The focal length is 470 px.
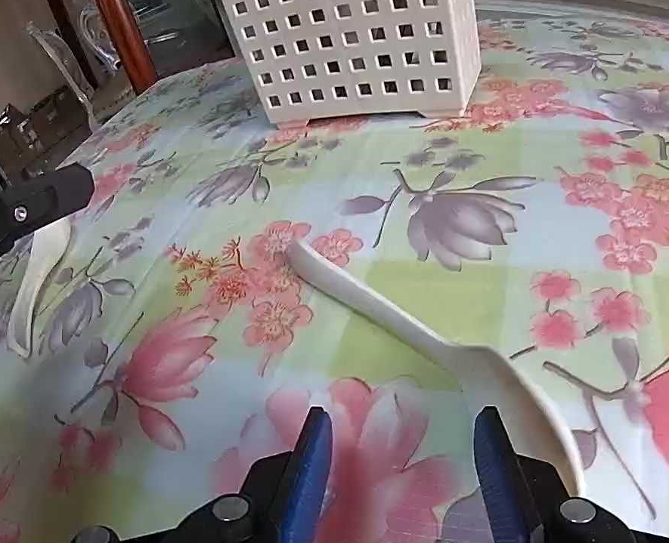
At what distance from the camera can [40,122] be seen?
4649mm

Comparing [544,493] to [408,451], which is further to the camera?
[408,451]

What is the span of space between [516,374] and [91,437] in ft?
0.56

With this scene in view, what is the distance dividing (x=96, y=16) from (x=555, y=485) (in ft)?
12.38

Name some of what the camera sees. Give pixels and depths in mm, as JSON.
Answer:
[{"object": "basket", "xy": [352, 14], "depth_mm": 243}]

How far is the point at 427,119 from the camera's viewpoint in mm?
279

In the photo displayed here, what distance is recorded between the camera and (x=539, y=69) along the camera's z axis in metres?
0.30

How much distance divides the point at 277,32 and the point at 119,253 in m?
0.17

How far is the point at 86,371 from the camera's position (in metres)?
0.20

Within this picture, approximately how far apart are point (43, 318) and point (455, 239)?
0.816 feet

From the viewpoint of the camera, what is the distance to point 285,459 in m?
0.10

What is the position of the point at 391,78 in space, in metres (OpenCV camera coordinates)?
(0.032, -0.118, 0.266)

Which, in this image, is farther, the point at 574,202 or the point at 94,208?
the point at 94,208

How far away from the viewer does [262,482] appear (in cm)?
9.1

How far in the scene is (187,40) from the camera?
1.41 m

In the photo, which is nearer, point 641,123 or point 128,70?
point 641,123

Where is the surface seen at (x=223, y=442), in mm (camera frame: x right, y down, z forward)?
(-40, 59, 153)

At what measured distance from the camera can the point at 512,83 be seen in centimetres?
29.3
